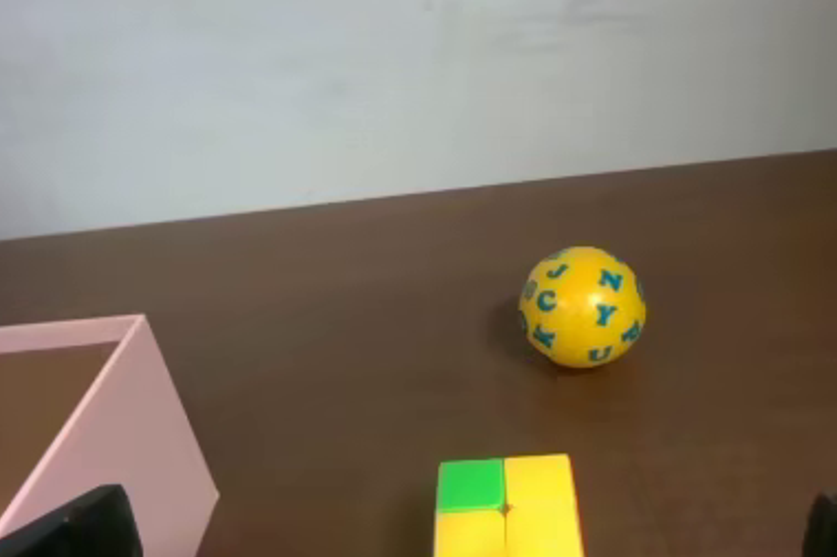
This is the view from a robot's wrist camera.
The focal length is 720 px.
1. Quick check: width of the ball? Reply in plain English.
For the ball, the width is 6 cm.
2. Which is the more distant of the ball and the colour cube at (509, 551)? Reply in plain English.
As for the ball and the colour cube at (509, 551), the farther away is the ball.
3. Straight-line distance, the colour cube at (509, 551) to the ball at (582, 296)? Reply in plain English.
Taking depth into account, the colour cube at (509, 551) and the ball at (582, 296) are 15 cm apart.
